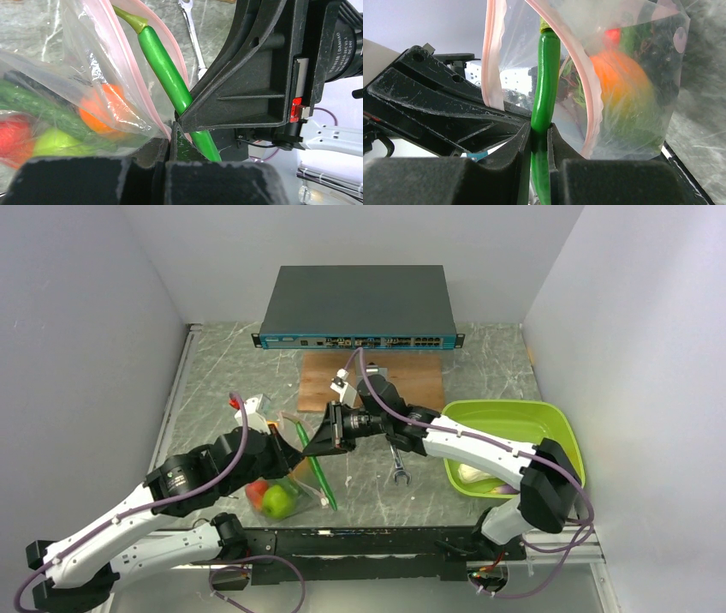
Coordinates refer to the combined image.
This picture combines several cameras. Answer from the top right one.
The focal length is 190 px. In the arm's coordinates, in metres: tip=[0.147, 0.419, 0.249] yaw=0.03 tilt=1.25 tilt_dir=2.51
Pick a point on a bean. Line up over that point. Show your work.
Bean: pixel (545, 85)
Where the gripper would land: (711, 99)
Offset right in the image ≈ 0.024 m (measured in the arm's xy plane; from this camera angle, the point appears left of the landing spot)
Offset up in the image ≈ 0.036 m
Image right, in the arm's axes = (cos(yaw), sin(yaw)) = (cos(0.03), sin(0.03)) = (1.000, 0.030)
Image up, in the arm's axes = (-sin(yaw), cos(yaw)) = (-0.030, 1.000)
Move = offset right · image right + offset up · image up = 0.024 · (1.000, 0.030) + 0.036 · (-0.030, 1.000) = (0.023, 0.037) m
Goal = tip + move = (0.147, 0.419) + (0.023, 0.037) = (0.170, 0.456) m
Length of the move = √(0.023² + 0.037²) = 0.044 m
Already lined up (within 0.02 m)? 0.044 ≥ 0.02, so no
